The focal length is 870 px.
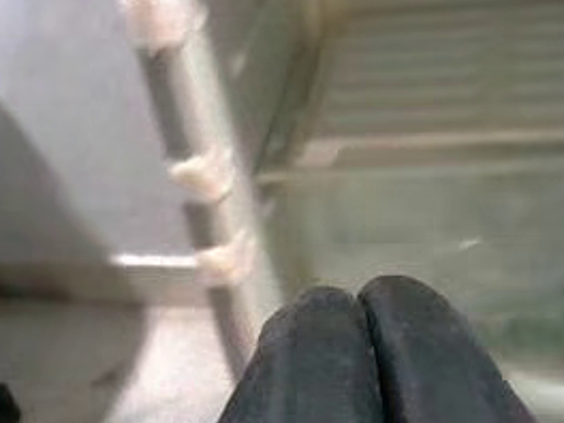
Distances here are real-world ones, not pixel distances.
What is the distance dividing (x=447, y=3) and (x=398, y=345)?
841mm

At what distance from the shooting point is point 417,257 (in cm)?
74.9

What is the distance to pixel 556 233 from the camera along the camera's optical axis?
71.0 centimetres

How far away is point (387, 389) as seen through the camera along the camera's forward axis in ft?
0.242

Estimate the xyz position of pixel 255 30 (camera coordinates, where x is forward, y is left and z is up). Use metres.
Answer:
(0.693, 0.021, 0.140)

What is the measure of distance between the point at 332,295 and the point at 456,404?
21 millimetres

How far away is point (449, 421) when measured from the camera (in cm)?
6.6

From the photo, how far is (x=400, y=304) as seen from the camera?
8.4 centimetres

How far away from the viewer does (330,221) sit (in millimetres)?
734

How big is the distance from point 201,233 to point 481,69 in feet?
0.945

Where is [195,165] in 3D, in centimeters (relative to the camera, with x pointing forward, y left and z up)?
(61.7, 6.1, 3.1)

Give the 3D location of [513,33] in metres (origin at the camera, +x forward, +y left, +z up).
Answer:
(0.799, -0.210, 0.161)

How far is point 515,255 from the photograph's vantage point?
732mm

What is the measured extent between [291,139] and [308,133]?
0.016 meters

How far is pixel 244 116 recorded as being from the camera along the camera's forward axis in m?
0.672

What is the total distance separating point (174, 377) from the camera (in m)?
1.202
